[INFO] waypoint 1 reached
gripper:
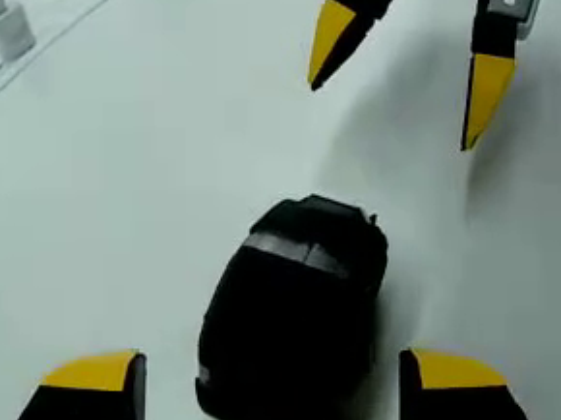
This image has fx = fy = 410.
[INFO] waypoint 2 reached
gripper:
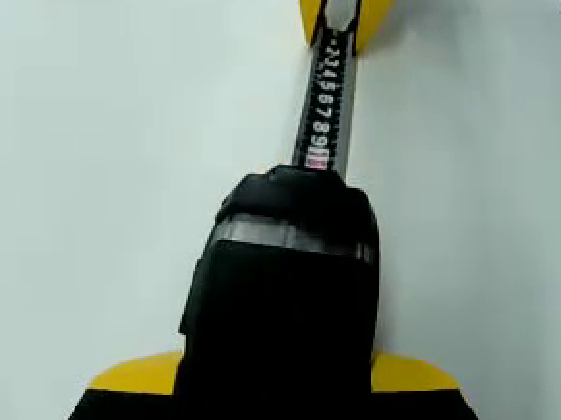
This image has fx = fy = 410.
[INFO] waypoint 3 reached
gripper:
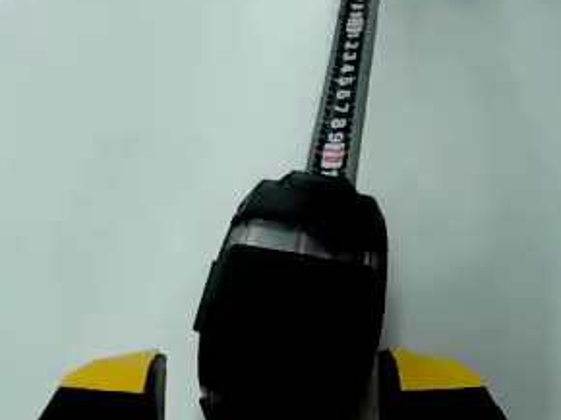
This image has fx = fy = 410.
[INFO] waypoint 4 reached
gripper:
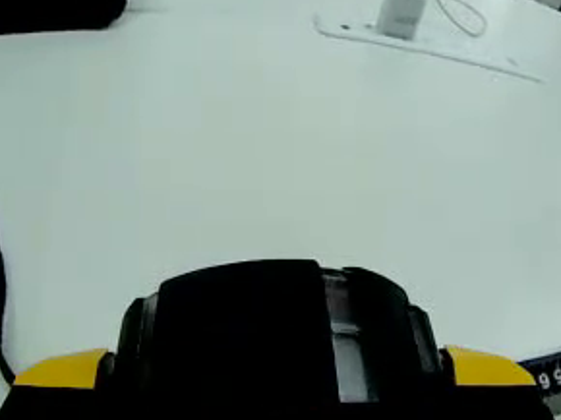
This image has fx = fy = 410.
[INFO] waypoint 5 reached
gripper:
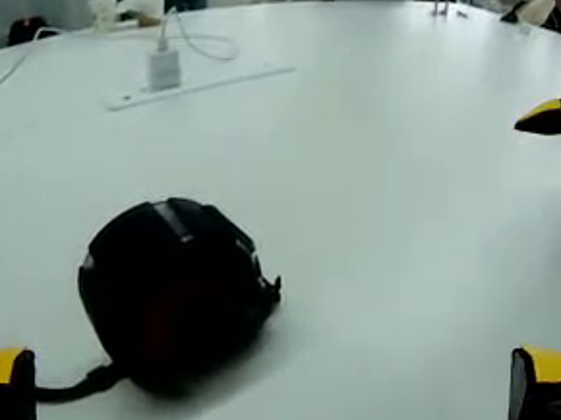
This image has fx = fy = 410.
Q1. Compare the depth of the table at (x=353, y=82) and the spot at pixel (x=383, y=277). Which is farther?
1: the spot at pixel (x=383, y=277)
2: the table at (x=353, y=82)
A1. 2

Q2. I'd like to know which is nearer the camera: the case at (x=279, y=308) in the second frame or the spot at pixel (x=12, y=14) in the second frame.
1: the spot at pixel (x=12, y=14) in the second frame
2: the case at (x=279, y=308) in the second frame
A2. 2

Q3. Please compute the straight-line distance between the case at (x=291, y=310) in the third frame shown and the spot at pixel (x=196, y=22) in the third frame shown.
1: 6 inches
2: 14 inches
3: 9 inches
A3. 3

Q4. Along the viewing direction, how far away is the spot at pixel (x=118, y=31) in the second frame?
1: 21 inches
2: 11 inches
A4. 2

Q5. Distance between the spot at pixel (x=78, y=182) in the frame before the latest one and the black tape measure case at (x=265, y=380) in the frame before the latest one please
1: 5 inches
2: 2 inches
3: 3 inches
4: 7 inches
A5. 4

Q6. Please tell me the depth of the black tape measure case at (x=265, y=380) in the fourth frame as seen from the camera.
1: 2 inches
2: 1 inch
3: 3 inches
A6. 3

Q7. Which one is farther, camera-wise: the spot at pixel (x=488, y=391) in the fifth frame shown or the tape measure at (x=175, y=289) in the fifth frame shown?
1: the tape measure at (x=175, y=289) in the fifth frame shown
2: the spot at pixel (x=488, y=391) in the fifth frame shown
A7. 2

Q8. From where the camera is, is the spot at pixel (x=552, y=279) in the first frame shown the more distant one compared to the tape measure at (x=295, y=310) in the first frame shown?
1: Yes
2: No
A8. 1

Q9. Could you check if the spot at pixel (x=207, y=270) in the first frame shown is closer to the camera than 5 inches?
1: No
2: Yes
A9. 1

